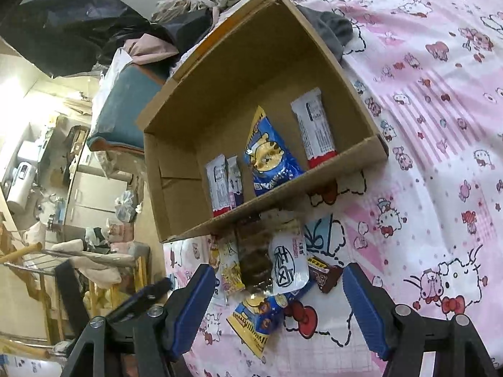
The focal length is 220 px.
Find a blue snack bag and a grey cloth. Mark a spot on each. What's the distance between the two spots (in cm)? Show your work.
Blue snack bag: at (268, 157), depth ≈ 23.9 cm
Grey cloth: at (334, 29), depth ≈ 22.9 cm
Gap in the image plane ≈ 21.7 cm
Depth gap = 23.9 - 22.9 = 1.0 cm
Straight-line distance = √(gap in the image plane² + depth gap²) = √(21.7² + 1.0²) = 21.7 cm
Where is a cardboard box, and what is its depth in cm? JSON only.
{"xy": [264, 57], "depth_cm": 23.0}
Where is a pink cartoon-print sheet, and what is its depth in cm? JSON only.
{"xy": [464, 222], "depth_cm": 14.2}
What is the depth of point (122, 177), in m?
2.30
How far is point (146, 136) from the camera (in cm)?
28.9
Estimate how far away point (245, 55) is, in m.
0.22
